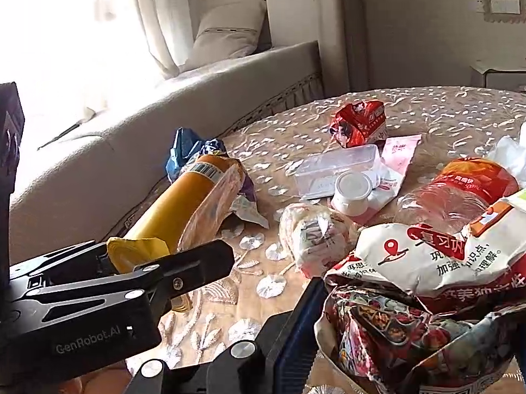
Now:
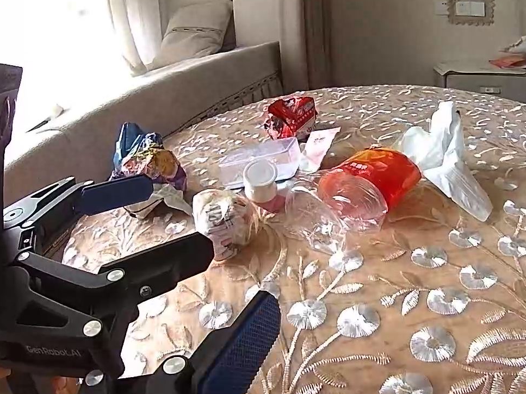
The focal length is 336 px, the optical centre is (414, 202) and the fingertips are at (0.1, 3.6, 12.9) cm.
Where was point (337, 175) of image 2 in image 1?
[445, 190]
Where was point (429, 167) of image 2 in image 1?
out of view
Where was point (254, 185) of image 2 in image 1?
[349, 199]
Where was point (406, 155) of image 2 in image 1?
[502, 167]
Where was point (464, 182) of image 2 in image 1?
out of view
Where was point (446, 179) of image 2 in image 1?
out of view
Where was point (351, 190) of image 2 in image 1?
[467, 206]
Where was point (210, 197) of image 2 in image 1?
[302, 212]
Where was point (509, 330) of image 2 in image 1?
out of view
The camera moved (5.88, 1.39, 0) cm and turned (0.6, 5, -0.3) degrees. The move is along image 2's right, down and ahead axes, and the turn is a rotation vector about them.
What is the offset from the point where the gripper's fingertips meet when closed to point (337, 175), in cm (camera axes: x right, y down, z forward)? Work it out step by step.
Same point in image 1: (445, 190)
Lens distortion: small
With the camera's turn undone = (445, 190) rotated by (-0.6, -5, 0.3) degrees = (416, 194)
Parallax in x = 416 − 337 = 79 px
Pixels from centre = 416 − 414 = 2 px
Depth = (focal length × move right − pixels from centre × move ahead) ÷ parallax = (336 × 5.88 − 2 × 0) ÷ 79 = (1975.68 − 0) ÷ 79 = 1975.68 ÷ 79 = 25.0 cm
Right of the camera = (x − centre x) × depth ÷ focal length = (337 − 414) × 25.0 ÷ 336 = -5.7 cm
Down from the camera = (y − centre y) × depth ÷ focal length = (175 − 202) × 25.0 ÷ 336 = -2.0 cm
Offset = (right, down, depth) − fingertips = (-5.7, -2.0, 25.0) − (0.1, 3.6, 12.9) = (-5.8, -5.6, 12.1) cm
Between the fingers? no
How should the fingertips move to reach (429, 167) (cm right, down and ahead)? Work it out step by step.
Same point in image 1: out of view, so can't triangulate
Depth by eye ≈ 28.3 cm
Right of the camera = (x − centre x) × depth ÷ focal length = (429 − 414) × 28.3 ÷ 336 = 1.3 cm
Down from the camera = (y − centre y) × depth ÷ focal length = (167 − 202) × 28.3 ÷ 336 = -2.9 cm
Offset = (right, down, depth) − fingertips = (1.3, -2.9, 28.3) − (0.1, 3.6, 12.9) = (1.2, -6.5, 15.4) cm
Between the fingers? no
